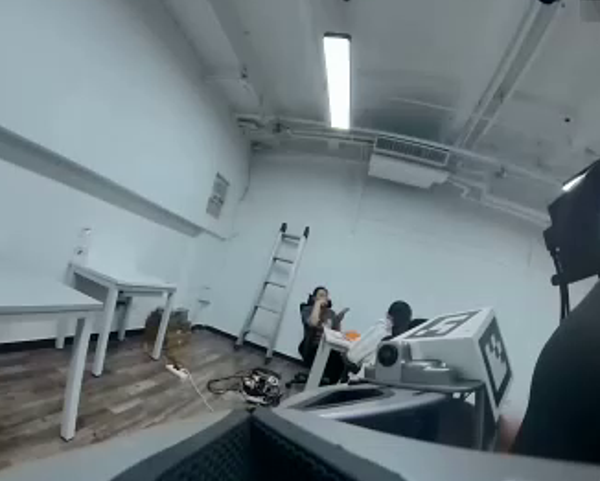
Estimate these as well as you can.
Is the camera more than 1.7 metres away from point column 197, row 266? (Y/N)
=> Y
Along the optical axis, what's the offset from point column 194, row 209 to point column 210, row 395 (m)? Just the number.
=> -1.17
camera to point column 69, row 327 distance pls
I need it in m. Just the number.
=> 1.73
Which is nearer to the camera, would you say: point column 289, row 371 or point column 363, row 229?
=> point column 289, row 371
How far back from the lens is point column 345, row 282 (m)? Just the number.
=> 3.81
